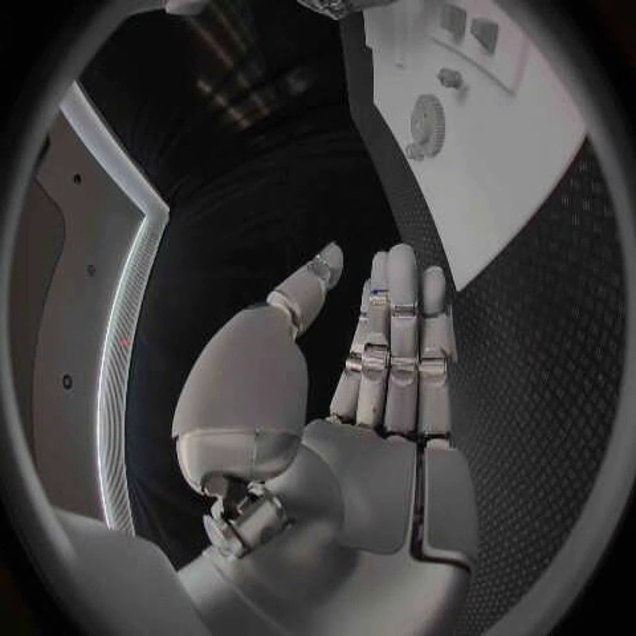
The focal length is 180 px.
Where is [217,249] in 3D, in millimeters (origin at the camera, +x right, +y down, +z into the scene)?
(-721, -385, 1109)

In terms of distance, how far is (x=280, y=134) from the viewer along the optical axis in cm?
115.6

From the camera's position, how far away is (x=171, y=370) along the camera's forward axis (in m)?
1.01

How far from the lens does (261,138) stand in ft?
3.97

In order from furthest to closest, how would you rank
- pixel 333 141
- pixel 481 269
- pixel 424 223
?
1. pixel 333 141
2. pixel 424 223
3. pixel 481 269

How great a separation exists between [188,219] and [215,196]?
0.35 metres

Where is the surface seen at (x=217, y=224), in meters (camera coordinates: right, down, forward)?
(-0.787, -0.574, 1.178)

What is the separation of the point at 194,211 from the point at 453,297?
1953 mm

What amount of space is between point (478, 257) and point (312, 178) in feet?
3.66

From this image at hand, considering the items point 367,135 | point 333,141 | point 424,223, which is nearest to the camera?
point 424,223

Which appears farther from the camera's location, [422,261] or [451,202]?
[422,261]

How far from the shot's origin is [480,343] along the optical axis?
152 millimetres

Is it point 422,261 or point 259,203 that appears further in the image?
point 259,203

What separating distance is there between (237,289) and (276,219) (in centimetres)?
40.5

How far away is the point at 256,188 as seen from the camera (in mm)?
1135

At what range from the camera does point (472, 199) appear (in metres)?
0.12

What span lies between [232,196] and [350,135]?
0.96 metres

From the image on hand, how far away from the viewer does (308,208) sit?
96.2cm

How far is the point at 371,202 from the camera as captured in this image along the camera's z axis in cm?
86.8

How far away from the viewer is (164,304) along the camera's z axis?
3.875 ft

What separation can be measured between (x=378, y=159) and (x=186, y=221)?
177.8 cm

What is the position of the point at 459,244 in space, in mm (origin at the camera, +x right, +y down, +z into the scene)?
(154, -67, 163)

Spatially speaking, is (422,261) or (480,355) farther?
(422,261)
